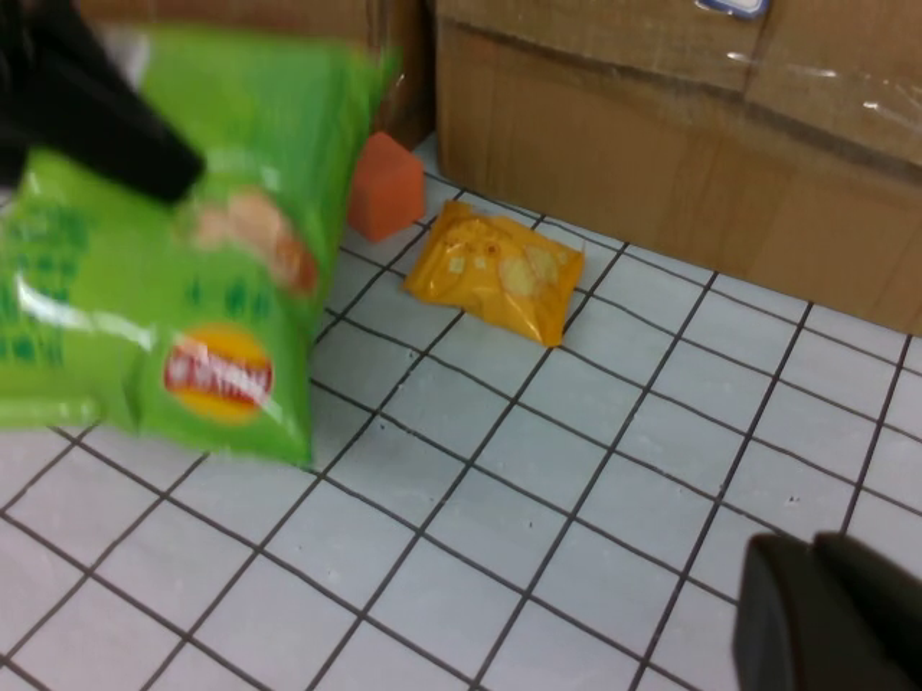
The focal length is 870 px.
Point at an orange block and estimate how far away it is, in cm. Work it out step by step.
Pixel: (386, 189)
Opposite edges: (381, 239), (397, 141)
Apparent size = sqrt((397 - 381)**2 + (239 - 141)**2) = 99 px
True size ~ 4.9 cm
Distance = focal length * true size / apparent size = 870 * 4.9 / 99 = 43.1 cm
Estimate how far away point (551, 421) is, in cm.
38.0
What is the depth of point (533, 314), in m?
0.397
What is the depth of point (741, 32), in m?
0.344
